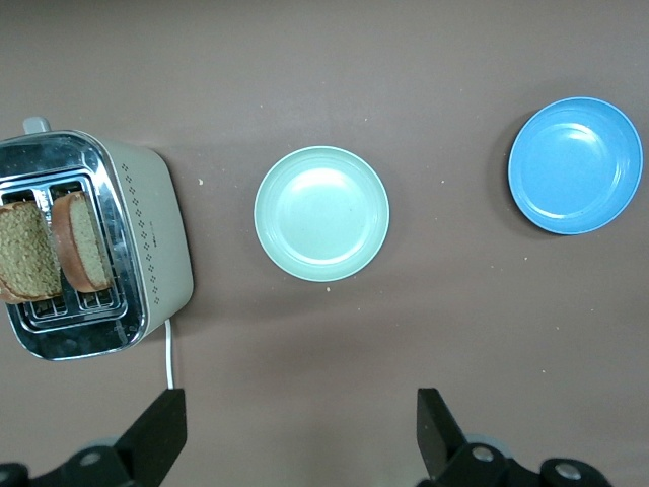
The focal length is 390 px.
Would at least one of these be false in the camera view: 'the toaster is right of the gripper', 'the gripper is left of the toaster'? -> yes
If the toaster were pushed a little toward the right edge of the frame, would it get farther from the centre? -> no
